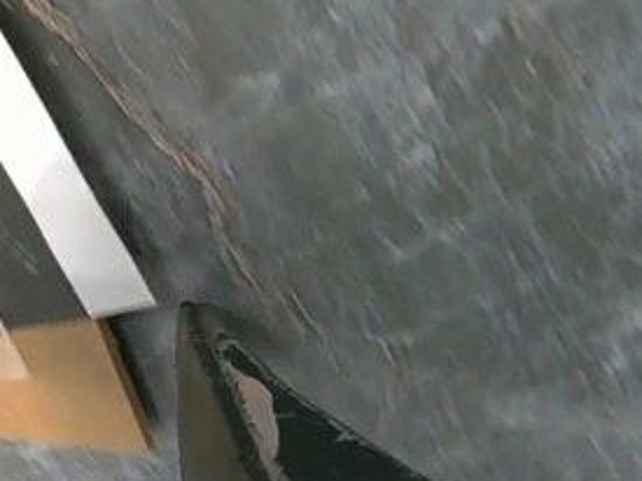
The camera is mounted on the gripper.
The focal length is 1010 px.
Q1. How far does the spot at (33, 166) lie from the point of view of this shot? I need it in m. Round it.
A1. About 0.14 m.

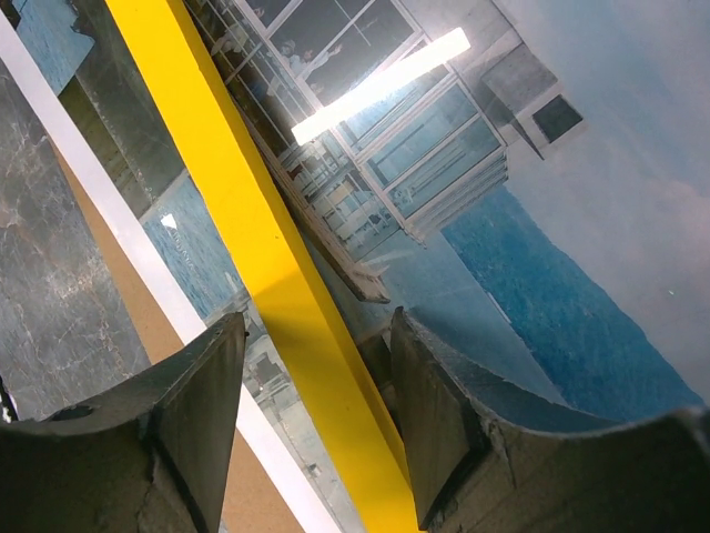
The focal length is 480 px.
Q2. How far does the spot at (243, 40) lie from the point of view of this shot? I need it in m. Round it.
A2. About 0.16 m.

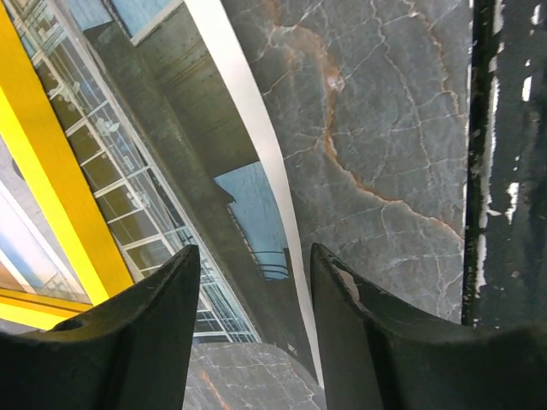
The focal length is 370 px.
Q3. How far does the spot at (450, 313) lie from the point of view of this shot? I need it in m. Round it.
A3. About 0.16 m.

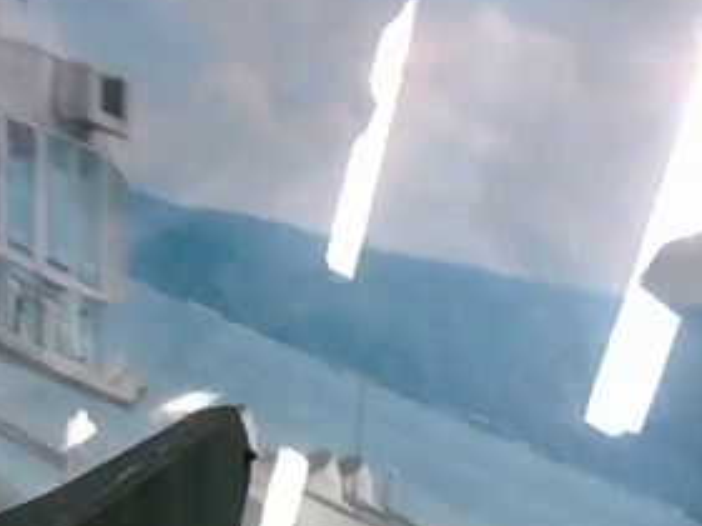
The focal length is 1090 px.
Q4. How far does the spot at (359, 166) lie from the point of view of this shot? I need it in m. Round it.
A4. About 0.22 m.

